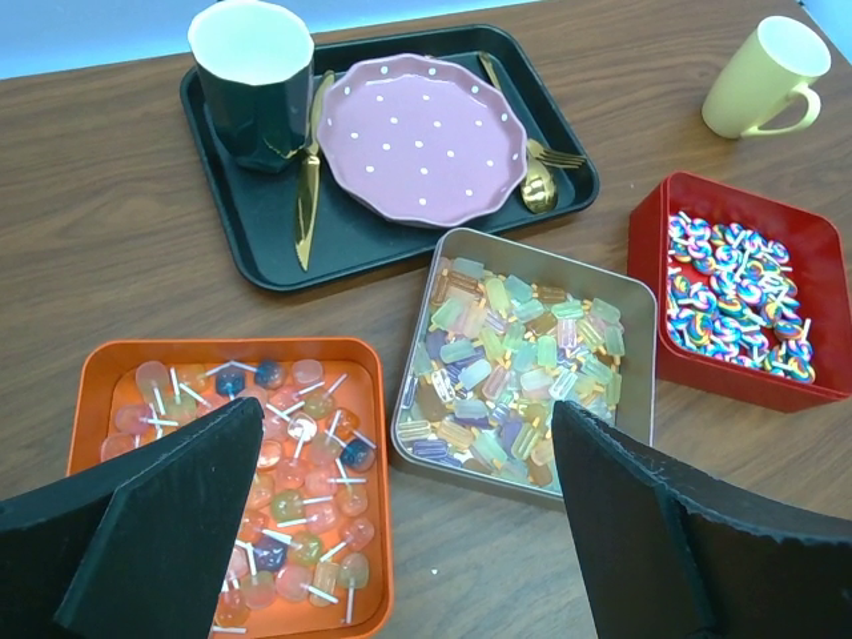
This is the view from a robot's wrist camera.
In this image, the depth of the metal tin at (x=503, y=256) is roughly 43.0 cm.
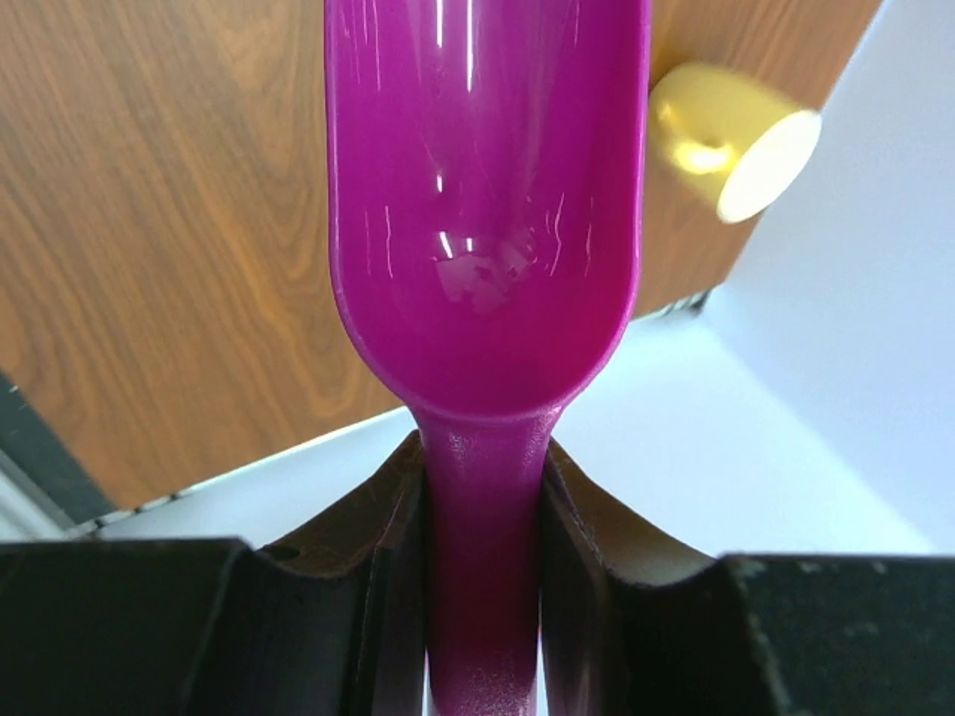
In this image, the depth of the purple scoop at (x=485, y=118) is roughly 10.4 cm.
